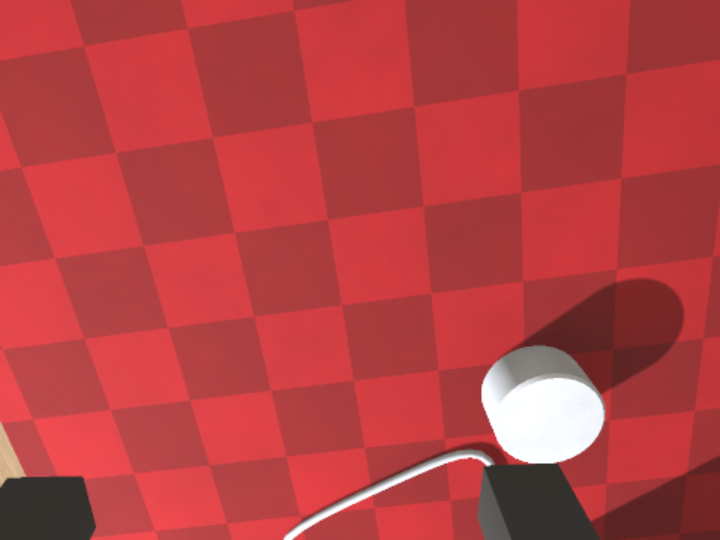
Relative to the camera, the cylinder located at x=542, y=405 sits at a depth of 259 millimeters.
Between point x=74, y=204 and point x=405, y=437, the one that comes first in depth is point x=74, y=204.
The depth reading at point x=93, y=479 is 304 millimeters.
